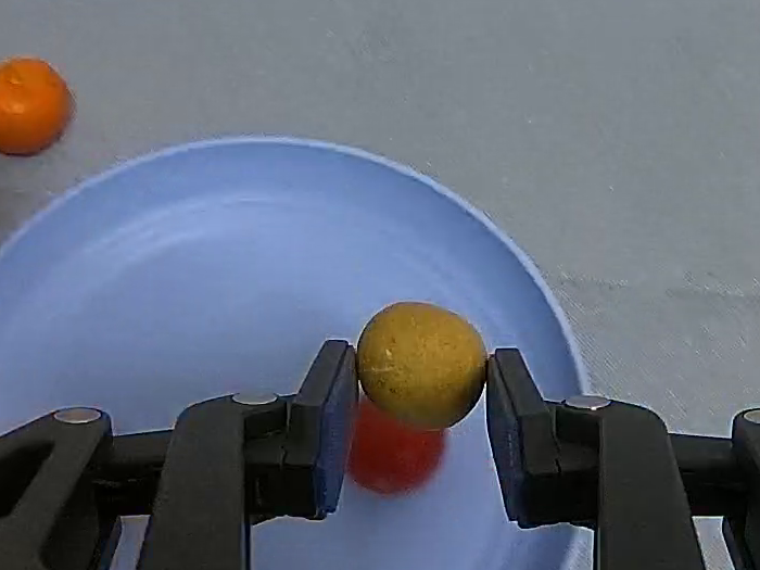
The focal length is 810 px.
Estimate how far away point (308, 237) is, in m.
0.276
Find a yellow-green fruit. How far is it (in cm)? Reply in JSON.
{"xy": [421, 355], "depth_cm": 13.9}
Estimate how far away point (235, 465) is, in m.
0.081
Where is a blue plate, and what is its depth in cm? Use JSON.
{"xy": [199, 271], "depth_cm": 26.9}
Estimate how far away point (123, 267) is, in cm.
26.7
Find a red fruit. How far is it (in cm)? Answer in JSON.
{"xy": [391, 458], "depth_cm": 21.4}
